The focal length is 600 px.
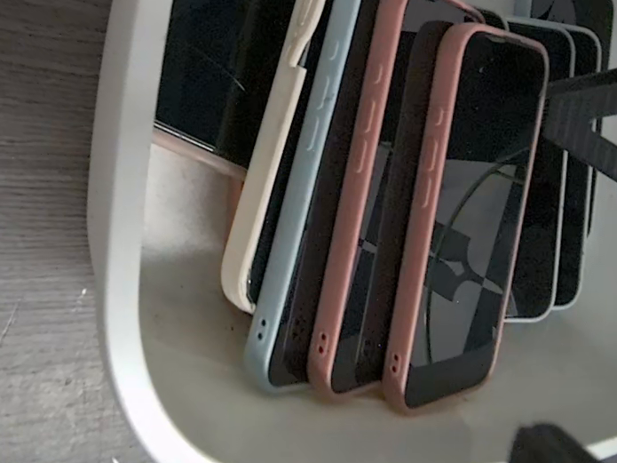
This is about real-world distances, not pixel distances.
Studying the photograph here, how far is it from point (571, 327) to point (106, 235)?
30.7 centimetres

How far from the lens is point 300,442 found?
0.197 metres

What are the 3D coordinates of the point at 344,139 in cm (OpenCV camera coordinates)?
(1.2, -3.1, 21.2)

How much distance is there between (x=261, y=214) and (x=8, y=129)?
0.291 feet

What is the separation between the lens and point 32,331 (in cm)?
20.2

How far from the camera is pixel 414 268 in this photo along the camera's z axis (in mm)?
234

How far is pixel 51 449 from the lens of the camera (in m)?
0.215

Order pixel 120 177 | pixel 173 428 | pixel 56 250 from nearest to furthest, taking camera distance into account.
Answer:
1. pixel 120 177
2. pixel 173 428
3. pixel 56 250

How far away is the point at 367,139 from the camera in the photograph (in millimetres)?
212

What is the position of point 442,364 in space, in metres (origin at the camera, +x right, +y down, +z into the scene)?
(0.051, 0.047, 0.261)

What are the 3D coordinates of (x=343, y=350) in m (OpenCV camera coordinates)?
(0.011, 0.038, 0.226)

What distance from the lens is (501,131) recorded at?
0.263 meters

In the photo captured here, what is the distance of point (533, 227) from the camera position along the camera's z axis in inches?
13.05

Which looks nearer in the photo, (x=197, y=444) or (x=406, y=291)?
(x=197, y=444)

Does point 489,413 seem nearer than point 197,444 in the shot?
No

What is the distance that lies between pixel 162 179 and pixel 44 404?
0.085 meters

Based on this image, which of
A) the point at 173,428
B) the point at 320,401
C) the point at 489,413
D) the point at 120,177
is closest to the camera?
the point at 120,177

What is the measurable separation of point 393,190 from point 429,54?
5.0 cm

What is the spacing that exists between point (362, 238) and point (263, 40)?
76 mm

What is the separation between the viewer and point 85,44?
0.193m

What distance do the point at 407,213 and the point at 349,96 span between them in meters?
0.049

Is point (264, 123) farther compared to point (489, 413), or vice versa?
point (489, 413)

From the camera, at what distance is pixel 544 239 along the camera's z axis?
337mm
